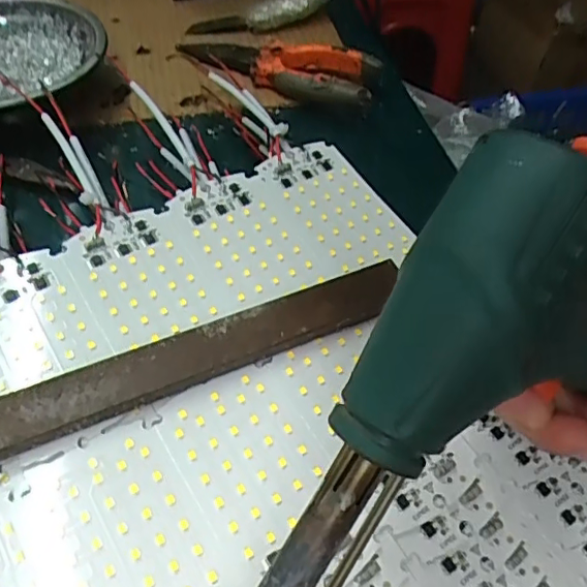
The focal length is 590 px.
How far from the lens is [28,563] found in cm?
19.4

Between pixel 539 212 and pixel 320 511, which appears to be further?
pixel 320 511

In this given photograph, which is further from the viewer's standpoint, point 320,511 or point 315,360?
point 315,360

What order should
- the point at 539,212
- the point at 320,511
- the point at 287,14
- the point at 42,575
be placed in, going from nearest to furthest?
the point at 539,212 → the point at 320,511 → the point at 42,575 → the point at 287,14

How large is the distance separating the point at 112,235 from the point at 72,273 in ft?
0.084

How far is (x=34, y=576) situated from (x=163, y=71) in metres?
0.333

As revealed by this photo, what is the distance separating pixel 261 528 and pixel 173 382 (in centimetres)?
6.2

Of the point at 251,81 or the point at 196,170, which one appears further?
the point at 251,81

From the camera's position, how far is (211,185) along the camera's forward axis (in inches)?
11.37

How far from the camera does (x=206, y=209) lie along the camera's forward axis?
0.281 m

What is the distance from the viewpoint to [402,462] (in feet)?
0.469

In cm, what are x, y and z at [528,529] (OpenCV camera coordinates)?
(8.9, 8.9, 22.3)

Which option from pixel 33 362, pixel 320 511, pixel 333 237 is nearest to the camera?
pixel 320 511

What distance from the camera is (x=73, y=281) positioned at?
0.252 metres

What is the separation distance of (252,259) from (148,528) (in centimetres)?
12.1

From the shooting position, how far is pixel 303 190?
0.298 m

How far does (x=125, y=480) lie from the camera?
21.3 centimetres

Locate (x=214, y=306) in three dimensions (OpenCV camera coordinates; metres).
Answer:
(-0.034, 0.006, 0.254)

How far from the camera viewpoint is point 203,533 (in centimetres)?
20.5

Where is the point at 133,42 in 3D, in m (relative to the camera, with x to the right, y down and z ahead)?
(-0.119, -0.187, 0.442)

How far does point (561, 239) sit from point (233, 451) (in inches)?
5.58

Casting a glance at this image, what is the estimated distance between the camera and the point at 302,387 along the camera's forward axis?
0.782 ft

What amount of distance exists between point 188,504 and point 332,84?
282 millimetres
